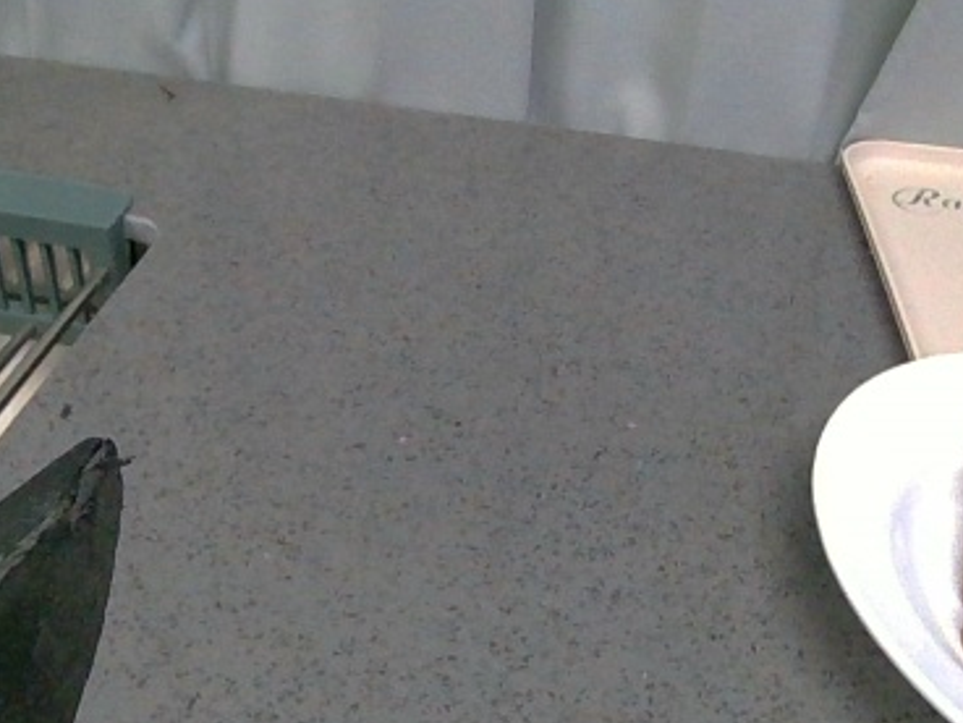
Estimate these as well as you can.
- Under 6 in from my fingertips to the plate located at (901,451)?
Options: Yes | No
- No
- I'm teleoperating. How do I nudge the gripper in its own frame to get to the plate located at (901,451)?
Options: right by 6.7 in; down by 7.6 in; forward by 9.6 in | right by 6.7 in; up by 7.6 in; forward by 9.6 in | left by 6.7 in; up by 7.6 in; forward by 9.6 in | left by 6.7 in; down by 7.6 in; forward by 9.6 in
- right by 6.7 in; down by 7.6 in; forward by 9.6 in
